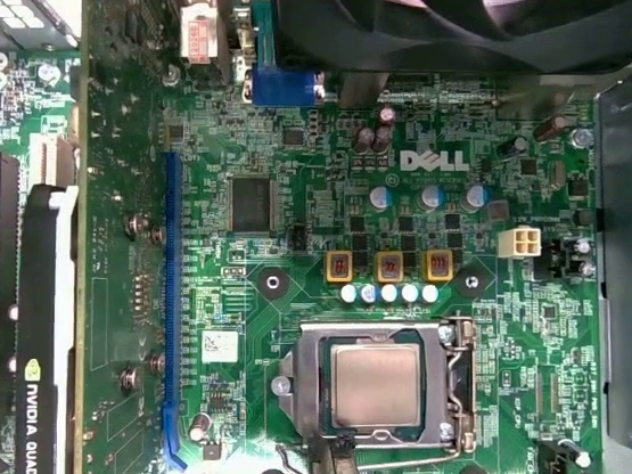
[request] What's the distance between the graphics card seen at (44,372) and the cpu seen at (377,383)?
a: 470mm
b: 108mm
c: 225mm
[reply] b
[request] Before I do anything, I need to know how wide the cpu is.
a: 32mm
b: 16mm
[reply] a
[request] What's the camera's distance to the cpu?
a: 74mm
b: 162mm
[reply] b
